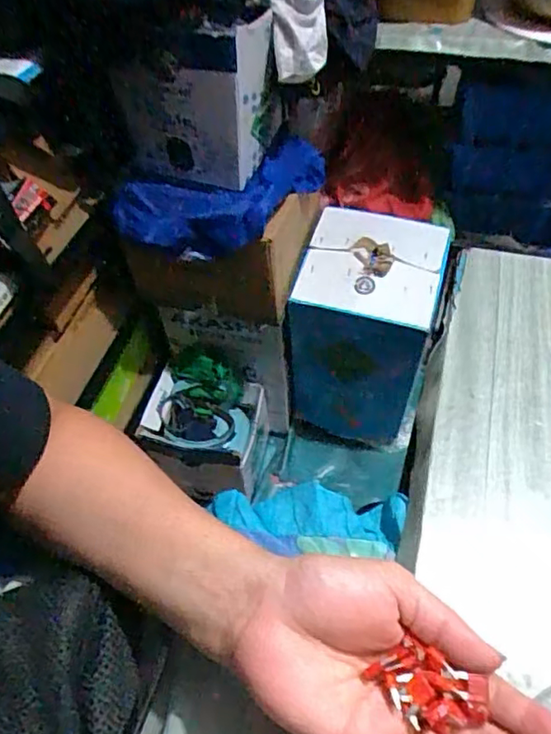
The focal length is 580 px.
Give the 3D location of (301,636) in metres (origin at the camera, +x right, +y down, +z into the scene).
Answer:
(0.012, 0.120, 0.259)

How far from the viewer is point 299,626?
0.260 metres

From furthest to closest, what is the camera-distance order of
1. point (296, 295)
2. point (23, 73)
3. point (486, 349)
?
point (296, 295), point (23, 73), point (486, 349)

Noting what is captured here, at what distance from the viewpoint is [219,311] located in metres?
1.065

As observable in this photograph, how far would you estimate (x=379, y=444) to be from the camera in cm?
131.8

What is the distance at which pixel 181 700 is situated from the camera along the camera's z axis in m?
0.323

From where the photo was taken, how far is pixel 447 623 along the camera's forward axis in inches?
10.37

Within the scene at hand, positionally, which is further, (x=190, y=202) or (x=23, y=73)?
(x=190, y=202)

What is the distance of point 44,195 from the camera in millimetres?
739

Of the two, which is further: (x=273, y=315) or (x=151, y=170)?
(x=273, y=315)

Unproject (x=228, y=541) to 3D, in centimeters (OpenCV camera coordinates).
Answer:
(-2.4, 9.1, 30.4)

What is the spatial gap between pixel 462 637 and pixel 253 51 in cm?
71.9

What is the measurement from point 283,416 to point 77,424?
87.1 centimetres

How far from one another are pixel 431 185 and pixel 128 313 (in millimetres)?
638

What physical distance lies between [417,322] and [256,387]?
0.384 meters

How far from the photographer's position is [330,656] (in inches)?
10.30

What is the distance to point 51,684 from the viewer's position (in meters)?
0.327

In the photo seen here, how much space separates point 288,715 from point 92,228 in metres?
0.865

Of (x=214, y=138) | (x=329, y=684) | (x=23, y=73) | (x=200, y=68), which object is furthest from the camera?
(x=214, y=138)

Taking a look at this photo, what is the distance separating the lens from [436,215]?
1.139m

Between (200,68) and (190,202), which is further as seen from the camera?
(190,202)

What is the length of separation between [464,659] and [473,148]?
102.9 centimetres

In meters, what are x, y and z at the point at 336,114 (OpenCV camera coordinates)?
(0.110, -0.453, 1.042)
